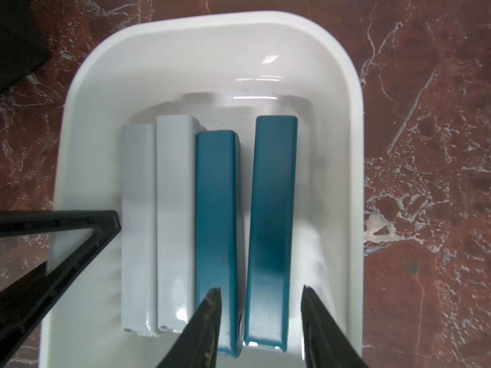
Input: For the teal bar at column 276, row 137, is its width over 50 millimetres? Return a boolean.
Output: false
Input: Give me the range from the camera to the teal bar at column 276, row 137. Measure in millimetres. Use a full sentence.
Output: The teal bar at column 276, row 137 lies at roughly 131 millimetres from the camera.
